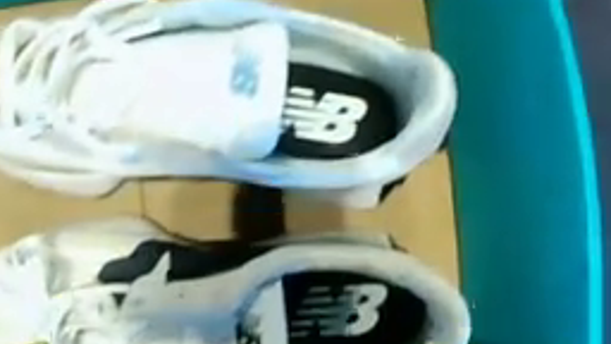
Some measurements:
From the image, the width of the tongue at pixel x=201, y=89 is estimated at 48 millimeters.
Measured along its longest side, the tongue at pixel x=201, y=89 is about 90 millimeters.
